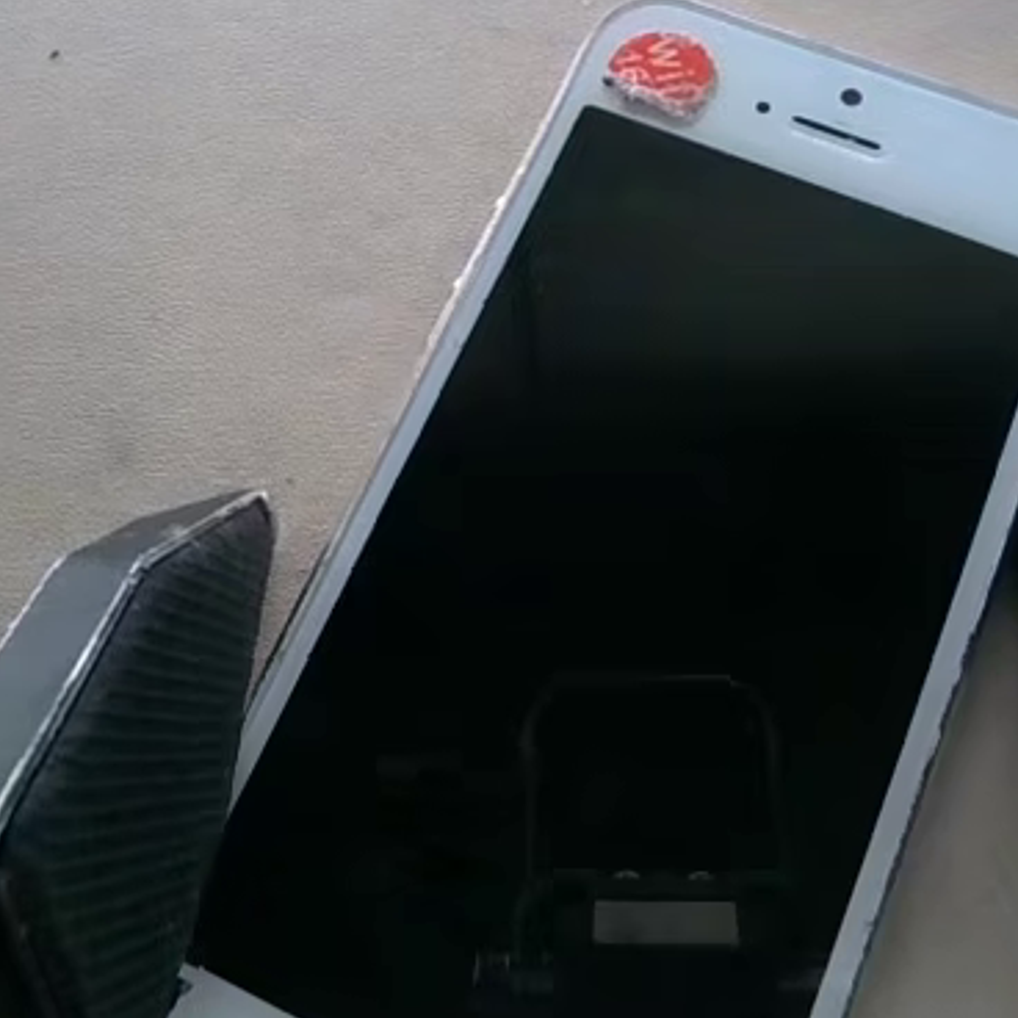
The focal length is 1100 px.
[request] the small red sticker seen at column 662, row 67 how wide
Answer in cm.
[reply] 1.1
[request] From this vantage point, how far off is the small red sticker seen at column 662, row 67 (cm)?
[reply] 12.1
